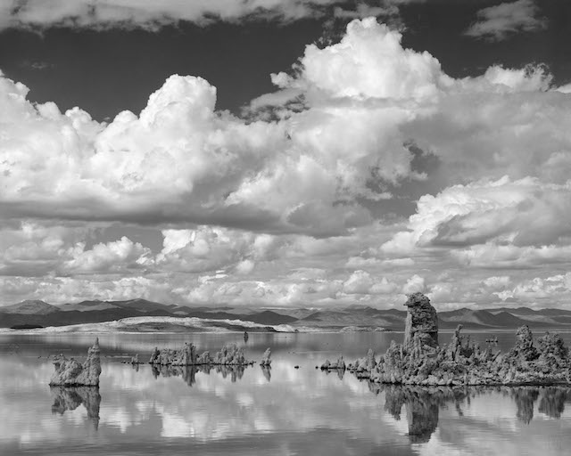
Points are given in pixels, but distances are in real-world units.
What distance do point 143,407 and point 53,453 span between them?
2498 centimetres

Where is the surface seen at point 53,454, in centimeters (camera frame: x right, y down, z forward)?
(-1566, 1530, 5075)

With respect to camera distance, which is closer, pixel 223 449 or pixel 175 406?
pixel 223 449

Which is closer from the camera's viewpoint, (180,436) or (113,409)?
(180,436)

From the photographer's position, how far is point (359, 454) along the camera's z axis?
170ft

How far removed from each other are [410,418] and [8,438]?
34.7m

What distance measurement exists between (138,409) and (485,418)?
33408mm

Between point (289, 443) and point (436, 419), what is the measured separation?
18089mm

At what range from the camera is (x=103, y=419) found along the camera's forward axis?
6731 cm

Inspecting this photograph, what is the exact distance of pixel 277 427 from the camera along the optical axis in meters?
63.2

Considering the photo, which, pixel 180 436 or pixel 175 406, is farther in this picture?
pixel 175 406

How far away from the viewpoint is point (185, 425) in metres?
64.2

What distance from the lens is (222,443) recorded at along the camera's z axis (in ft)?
183

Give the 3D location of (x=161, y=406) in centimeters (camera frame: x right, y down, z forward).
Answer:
(-1267, 1820, 7662)

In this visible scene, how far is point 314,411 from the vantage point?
74.4m

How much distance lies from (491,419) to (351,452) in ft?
68.4

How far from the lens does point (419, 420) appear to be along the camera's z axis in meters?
67.7

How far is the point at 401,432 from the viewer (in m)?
61.9

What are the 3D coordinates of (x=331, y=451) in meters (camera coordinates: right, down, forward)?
(3.23, 15.77, 52.91)

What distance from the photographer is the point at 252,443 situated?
55500mm

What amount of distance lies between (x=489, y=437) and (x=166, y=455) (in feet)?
83.3
